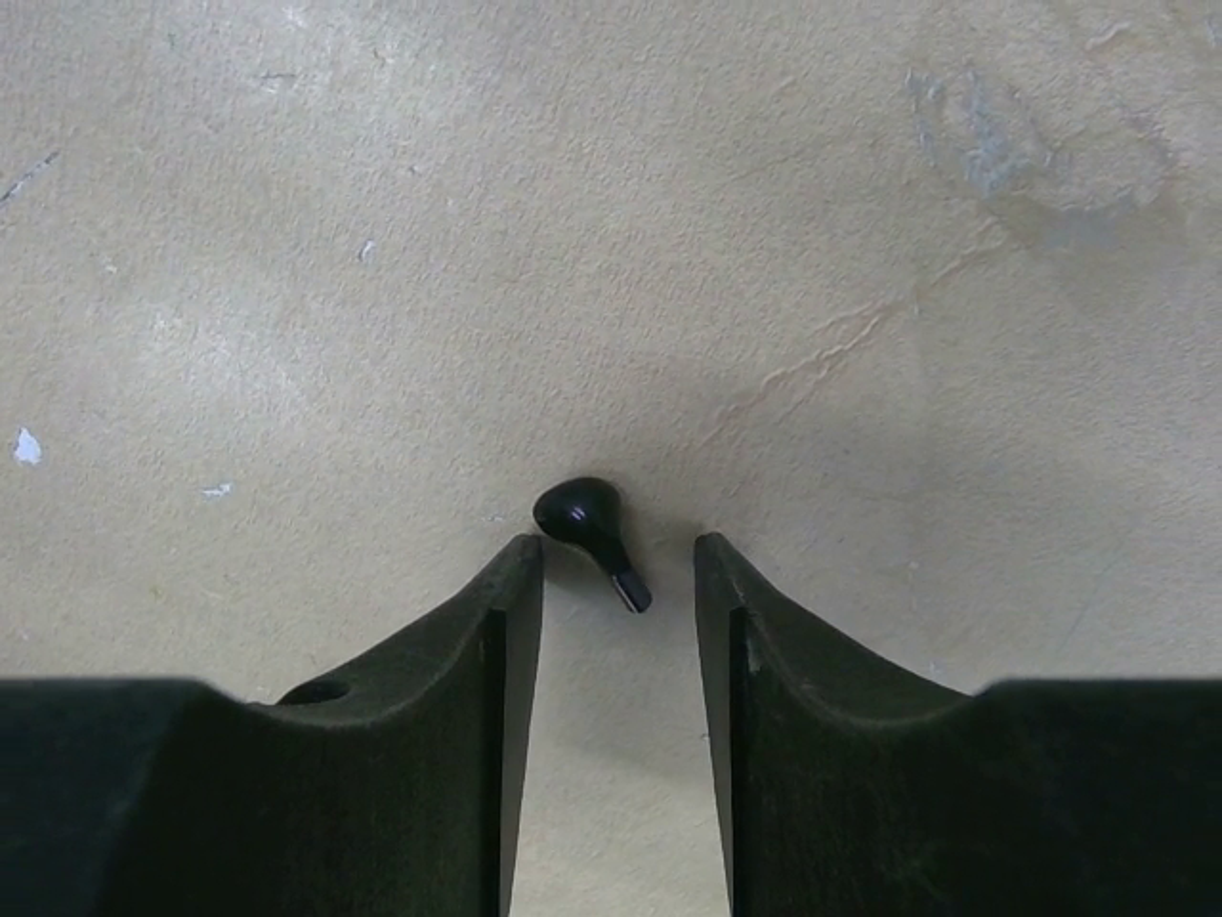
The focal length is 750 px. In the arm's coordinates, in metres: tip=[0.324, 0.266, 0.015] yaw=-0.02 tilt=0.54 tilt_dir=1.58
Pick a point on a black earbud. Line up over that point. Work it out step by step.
Black earbud: at (579, 511)
Spot straight below the gripper: (617, 547)
Offset right in the picture ≈ -0.007 m
Offset up in the picture ≈ 0.010 m
Picture right, in the arm's axes = (cos(yaw), sin(yaw)) = (cos(-0.02), sin(-0.02)) = (1.000, -0.020)
Picture up, in the arm's axes = (-sin(yaw), cos(yaw)) = (0.020, 1.000)
Move = offset right × picture right + offset up × picture up = -0.007 × (1.000, -0.020) + 0.010 × (0.020, 1.000) = (-0.007, 0.010) m
Target = tip + move = (0.324, 0.266) + (-0.007, 0.010) = (0.317, 0.276) m
Length of the move = √((-0.007)² + 0.010²) = 0.012 m
Already lined up (within 0.02 m)? 0.012 < 0.02, so yes
